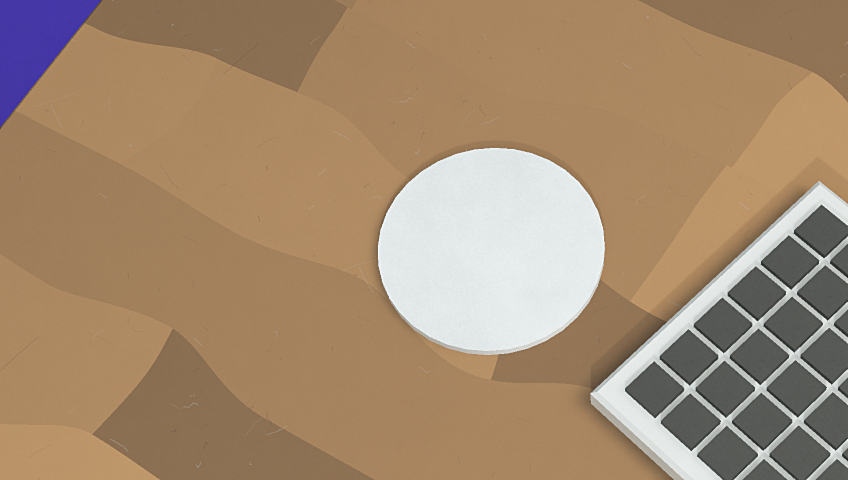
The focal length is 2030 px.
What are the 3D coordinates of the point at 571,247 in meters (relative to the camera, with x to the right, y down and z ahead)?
(0.060, 0.003, 0.822)

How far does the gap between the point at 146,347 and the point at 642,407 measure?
20.4cm

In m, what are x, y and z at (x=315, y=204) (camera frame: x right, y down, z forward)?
(-0.045, -0.015, 0.848)

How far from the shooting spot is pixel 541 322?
2.653ft

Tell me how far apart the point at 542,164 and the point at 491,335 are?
0.263ft

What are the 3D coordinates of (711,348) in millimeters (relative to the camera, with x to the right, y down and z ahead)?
(111, 42, 785)

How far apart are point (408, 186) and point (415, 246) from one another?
2.8cm

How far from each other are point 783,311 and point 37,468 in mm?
301

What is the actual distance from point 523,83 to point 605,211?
71 millimetres

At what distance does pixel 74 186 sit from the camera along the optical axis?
2.836ft

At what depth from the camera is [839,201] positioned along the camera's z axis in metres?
0.808

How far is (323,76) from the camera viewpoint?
0.877 meters

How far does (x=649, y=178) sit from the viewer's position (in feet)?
2.748

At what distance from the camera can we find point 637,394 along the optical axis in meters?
0.776

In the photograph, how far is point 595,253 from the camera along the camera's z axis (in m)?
0.820

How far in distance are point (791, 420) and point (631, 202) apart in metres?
0.120

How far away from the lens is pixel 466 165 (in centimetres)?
84.5

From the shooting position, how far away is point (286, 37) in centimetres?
88.8
